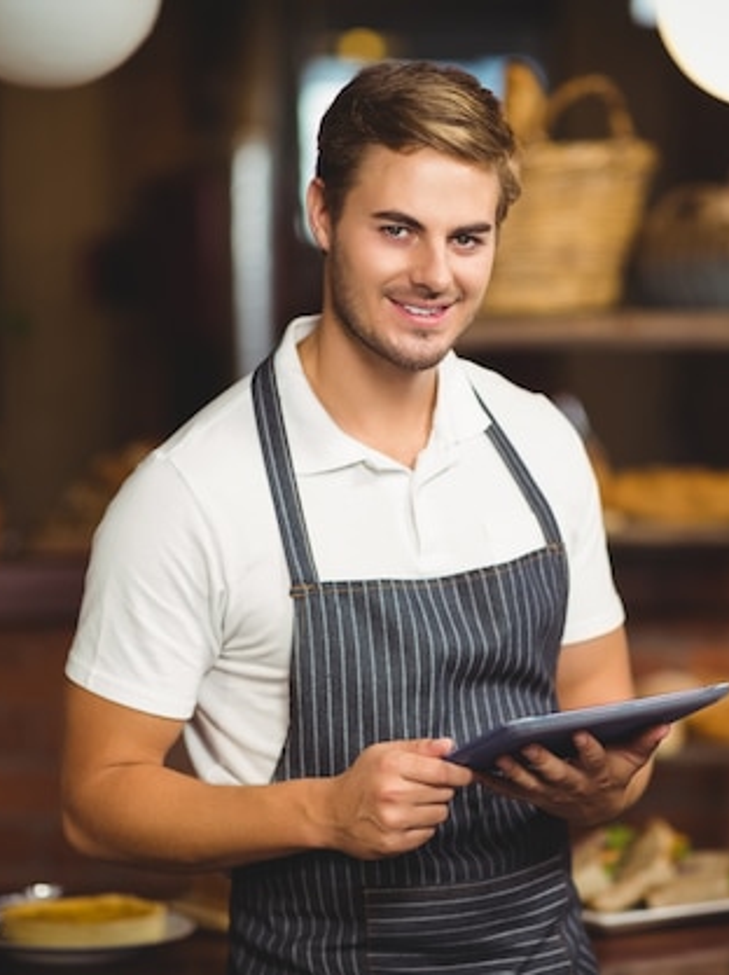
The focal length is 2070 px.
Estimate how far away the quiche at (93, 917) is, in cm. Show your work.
Endpoints: (0, 921), (167, 918)
Actual size: about 19.4 cm
Size in the image = sqrt((167 - 0)^2 + (921 - 918)^2) = 167 px
Depth = focal length * actual size / size in the image = 2070 * 19.4 / 167 = 240.5 cm
